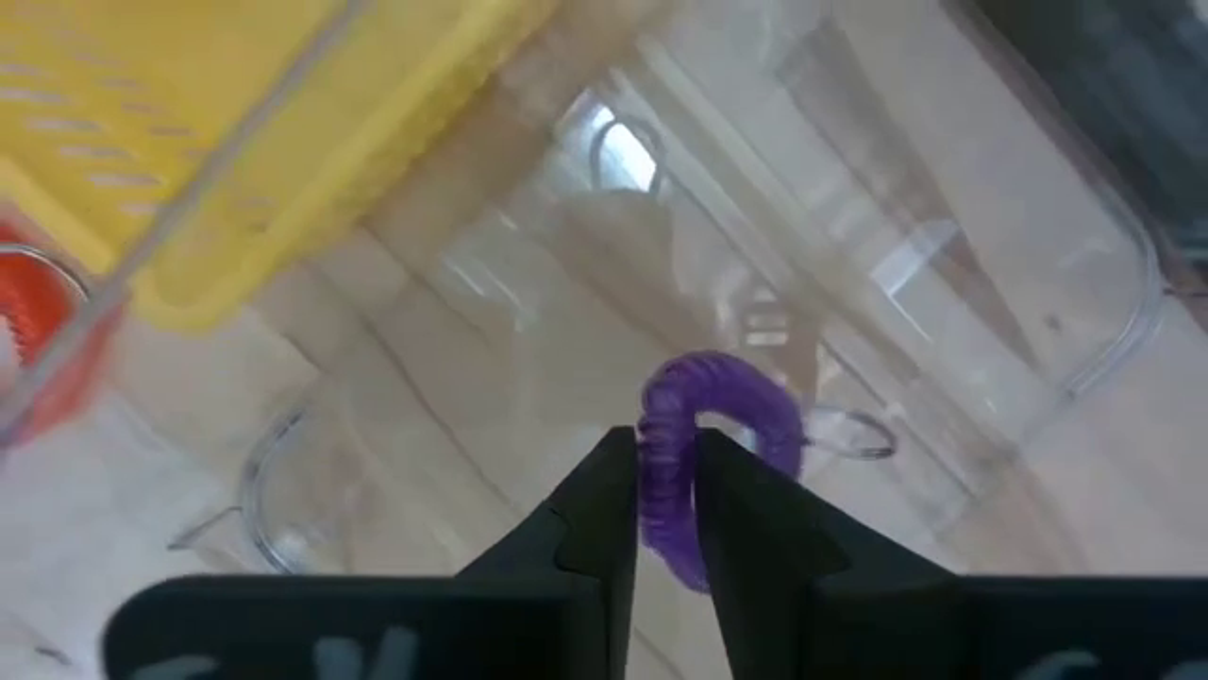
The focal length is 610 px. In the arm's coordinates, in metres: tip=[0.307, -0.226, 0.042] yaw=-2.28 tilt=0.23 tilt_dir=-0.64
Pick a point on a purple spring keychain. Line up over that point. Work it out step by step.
Purple spring keychain: at (669, 441)
Going straight down, the gripper lands at: (665, 447)
Gap right in the image ≈ 0.001 m
Gap up in the image ≈ 0.002 m
Image right, in the arm's axes = (cos(yaw), sin(yaw)) = (cos(-2.28), sin(-2.28)) = (-0.651, -0.759)
Image up, in the arm's axes = (-sin(yaw), cos(yaw)) = (0.759, -0.651)
Move = gap right · image right + gap up · image up = 0.001 · (-0.651, -0.759) + 0.002 · (0.759, -0.651) = (0.001, -0.002) m
New position = tip + move = (0.307, -0.226) + (0.001, -0.002) = (0.308, -0.228) m
Distance to move = √(0.001² + (-0.002)²) = 0.002 m
Already lined up (within 0.02 m)? 0.002 < 0.02, so yes
